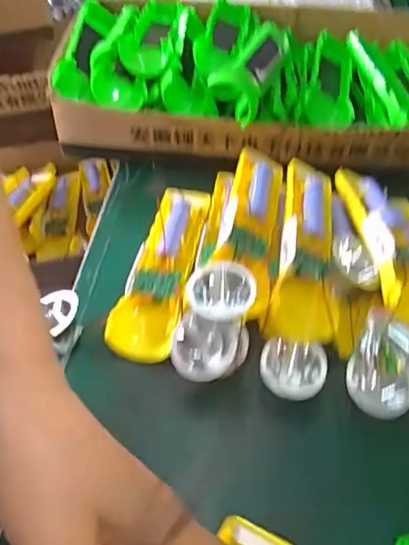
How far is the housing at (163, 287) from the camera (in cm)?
40.1
